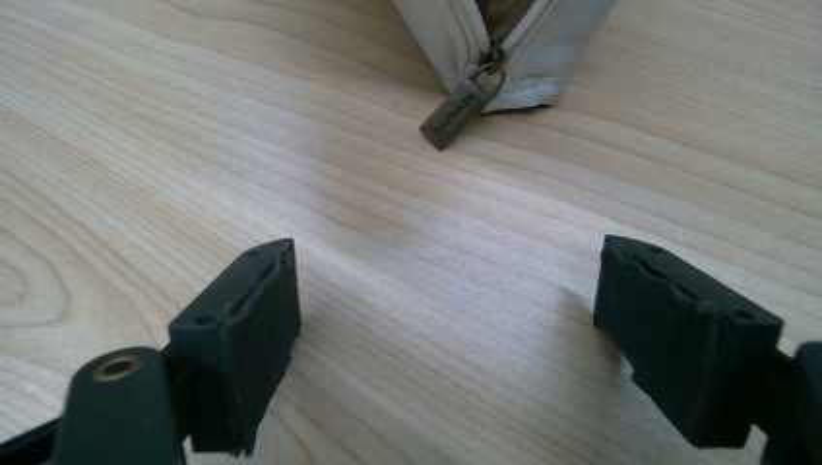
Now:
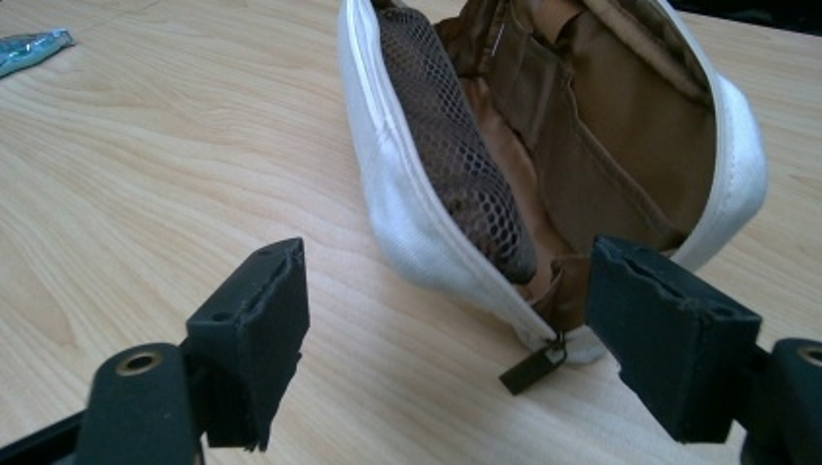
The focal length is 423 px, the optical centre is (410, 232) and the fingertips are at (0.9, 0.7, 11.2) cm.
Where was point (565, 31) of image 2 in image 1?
out of view
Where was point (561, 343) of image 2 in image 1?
[496, 61]
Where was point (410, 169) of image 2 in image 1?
out of view
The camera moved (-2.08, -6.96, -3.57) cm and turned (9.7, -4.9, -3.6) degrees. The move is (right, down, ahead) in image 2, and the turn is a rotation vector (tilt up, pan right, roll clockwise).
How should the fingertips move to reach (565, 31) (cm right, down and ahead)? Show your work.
In image 1: out of view, so can't triangulate
Depth by eye ≈ 20.1 cm
Right of the camera = (x - centre x) * depth / focal length = (565 - 410) * 20.1 / 423 = 7.4 cm
Down from the camera = (y - centre y) * depth / focal length = (31 - 232) * 20.1 / 423 = -9.6 cm
From the fingertips = (right, down, depth) - fingertips = (7.4, -9.6, 20.1) - (0.9, 0.7, 11.2) = (6.5, -10.3, 8.9) cm
Between the fingers? no
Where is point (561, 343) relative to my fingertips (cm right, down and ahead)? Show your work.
In image 1: (496, 61)
Lens distortion: small
Without the rotation = (496, 61) rotated by (-9.7, 4.9, 3.6) degrees = (537, 144)
Shift in y = 144 - 343 = -199 px
Pixels from centre = 144 - 232 = -88 px
Depth = (focal length * move down - pixels from centre * move ahead) / shift = (423 * (-6.96) - (-88) * (-3.57)) / (-199) = (-2944.08 - 314.16) / (-199) = -3258.24 / (-199) = 16.4 cm
Right of the camera = (x - centre x) * depth / focal length = (561 - 410) * 16.4 / 423 = 5.9 cm
Down from the camera = (y - centre y) * depth / focal length = (343 - 232) * 16.4 / 423 = 4.3 cm
From the fingertips = (right, down, depth) - fingertips = (5.9, 4.3, 16.4) - (0.9, 0.7, 11.2) = (5.0, 3.6, 5.2) cm
Between the fingers? no
